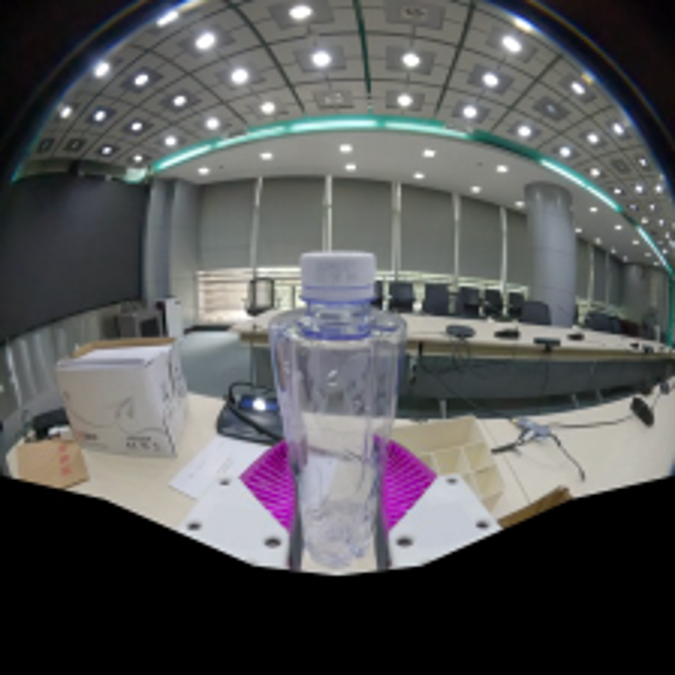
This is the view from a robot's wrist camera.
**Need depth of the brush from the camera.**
No brush in view.

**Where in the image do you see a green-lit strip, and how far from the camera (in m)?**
<332, 125>, 2.60 m

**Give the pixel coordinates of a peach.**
Not found.

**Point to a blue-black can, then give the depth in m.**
Can't see any blue-black can.

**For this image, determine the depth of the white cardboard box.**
0.37 m.

